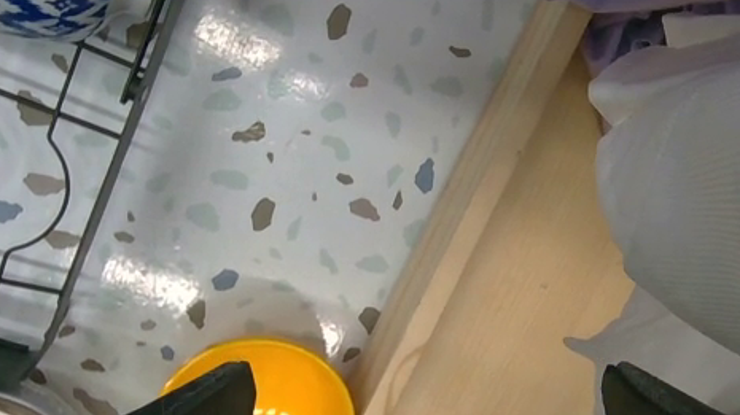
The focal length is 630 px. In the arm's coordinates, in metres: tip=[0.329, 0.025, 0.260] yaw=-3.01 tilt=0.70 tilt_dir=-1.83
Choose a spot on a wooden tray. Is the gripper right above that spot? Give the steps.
Wooden tray: pixel (470, 388)
Going straight down, the gripper lands at: (304, 227)
Offset right in the image ≈ 0.109 m
Offset up in the image ≈ -0.117 m
Image right, in the arm's axes = (cos(yaw), sin(yaw)) = (cos(-3.01), sin(-3.01)) = (-0.991, -0.131)
Image up, in the arm's axes = (-sin(yaw), cos(yaw)) = (0.131, -0.991)
Move = offset right × image right + offset up × image up = 0.109 × (-0.991, -0.131) + (-0.117) × (0.131, -0.991) = (-0.123, 0.102) m
Target = tip + move = (0.329, 0.025) + (-0.123, 0.102) = (0.206, 0.127) m
Length of the move = √((-0.123)² + 0.102²) = 0.160 m
Lined up (within 0.02 m)? 0.160 ≥ 0.02, so no
